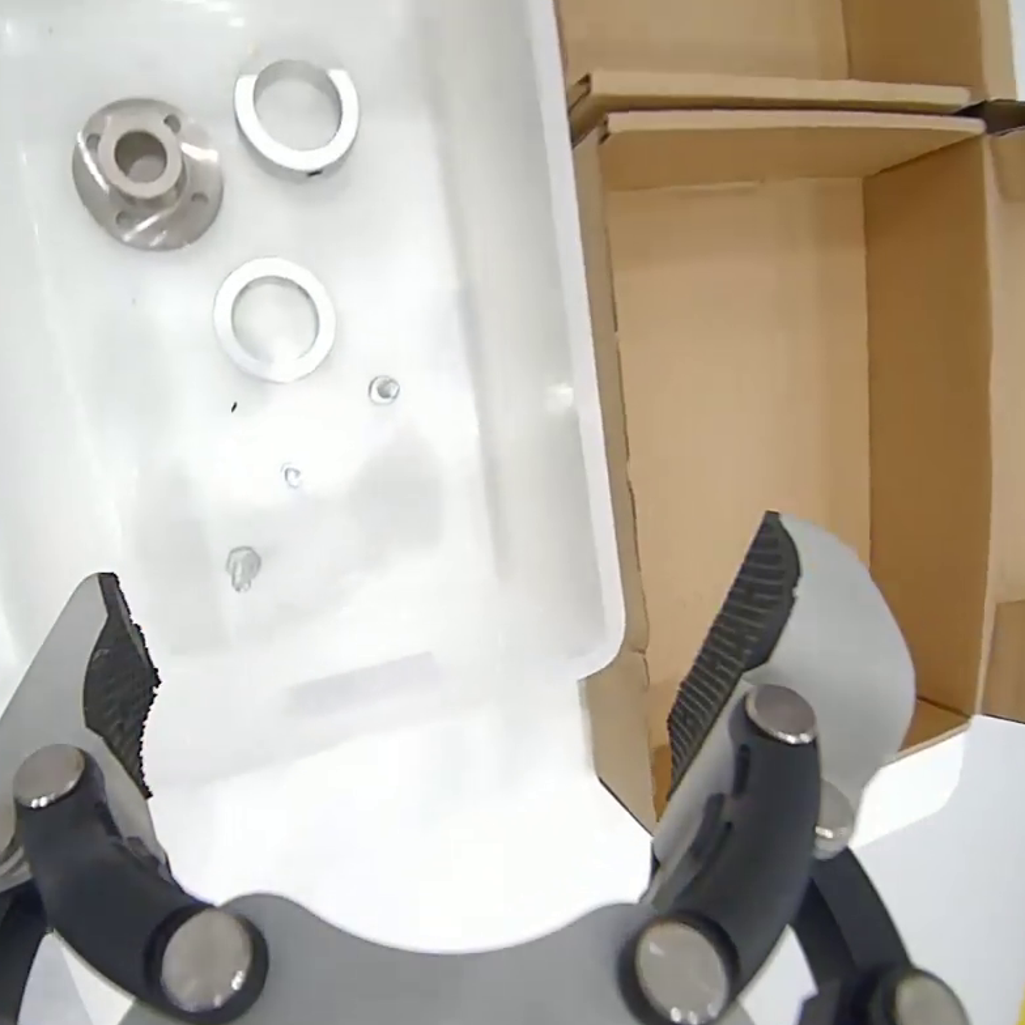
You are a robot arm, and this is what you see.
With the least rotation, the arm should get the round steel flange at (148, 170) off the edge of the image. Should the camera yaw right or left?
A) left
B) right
B
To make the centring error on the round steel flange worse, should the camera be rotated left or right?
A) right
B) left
A
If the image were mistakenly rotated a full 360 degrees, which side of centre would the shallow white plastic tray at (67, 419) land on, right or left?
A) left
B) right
A
